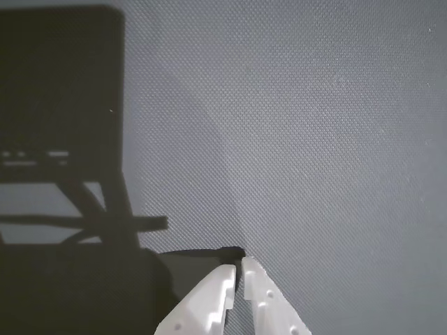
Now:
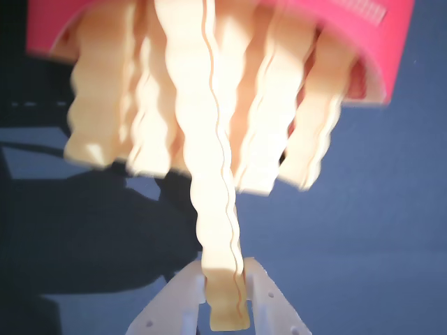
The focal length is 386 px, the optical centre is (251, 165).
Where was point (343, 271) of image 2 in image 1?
out of view
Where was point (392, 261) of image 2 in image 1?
out of view
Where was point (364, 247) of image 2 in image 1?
out of view
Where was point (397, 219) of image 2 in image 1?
out of view
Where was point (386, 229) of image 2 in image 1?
out of view
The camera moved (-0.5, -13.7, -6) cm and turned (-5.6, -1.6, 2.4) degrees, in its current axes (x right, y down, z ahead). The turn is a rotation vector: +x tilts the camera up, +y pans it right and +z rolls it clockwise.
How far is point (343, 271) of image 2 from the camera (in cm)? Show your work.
Same point in image 1: out of view, so can't triangulate
Estimated depth: about 16.7 cm
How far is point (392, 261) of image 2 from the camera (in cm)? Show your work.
Same point in image 1: out of view, so can't triangulate
Estimated depth: about 16.7 cm
